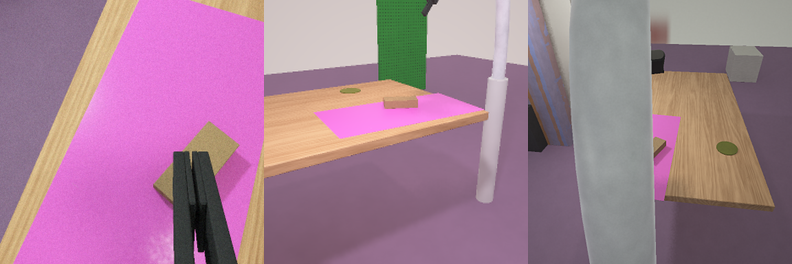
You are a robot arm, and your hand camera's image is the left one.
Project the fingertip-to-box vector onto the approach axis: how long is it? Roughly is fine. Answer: 27 centimeters
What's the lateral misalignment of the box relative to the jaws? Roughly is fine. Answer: 3 centimeters to the right
